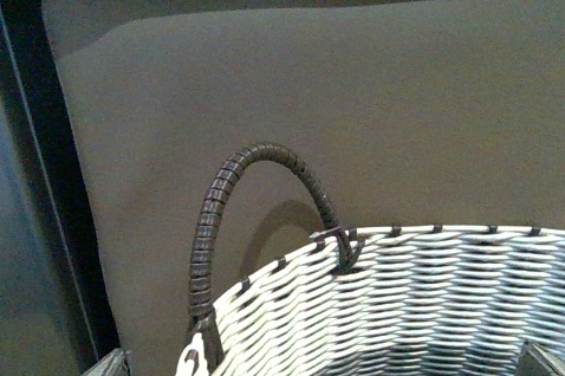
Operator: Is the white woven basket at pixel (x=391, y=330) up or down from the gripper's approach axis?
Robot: Go down.
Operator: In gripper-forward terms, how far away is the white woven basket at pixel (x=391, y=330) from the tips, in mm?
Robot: Still 235 mm.
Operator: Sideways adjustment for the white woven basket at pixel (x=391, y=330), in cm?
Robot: It's 9.0 cm right.
